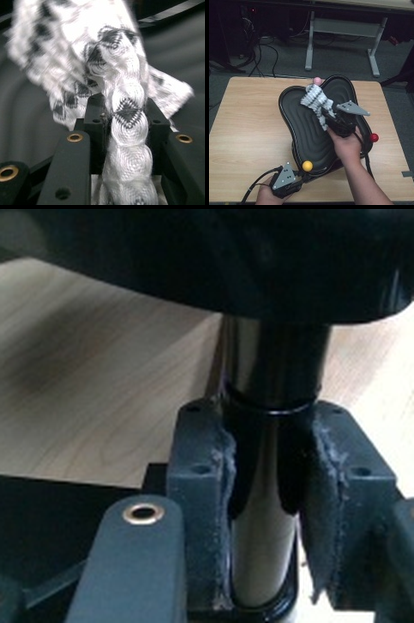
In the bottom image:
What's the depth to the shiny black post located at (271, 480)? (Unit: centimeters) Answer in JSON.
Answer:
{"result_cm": 9.1}
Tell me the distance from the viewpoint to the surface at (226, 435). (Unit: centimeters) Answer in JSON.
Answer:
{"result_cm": 8.9}
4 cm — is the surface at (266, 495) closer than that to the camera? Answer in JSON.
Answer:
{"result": false}
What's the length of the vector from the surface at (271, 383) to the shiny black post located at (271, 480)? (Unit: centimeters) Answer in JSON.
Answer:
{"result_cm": 1.9}
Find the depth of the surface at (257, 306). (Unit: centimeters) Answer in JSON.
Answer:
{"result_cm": 6.8}
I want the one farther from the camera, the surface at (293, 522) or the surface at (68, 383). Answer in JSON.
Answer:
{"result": "surface at (68, 383)"}
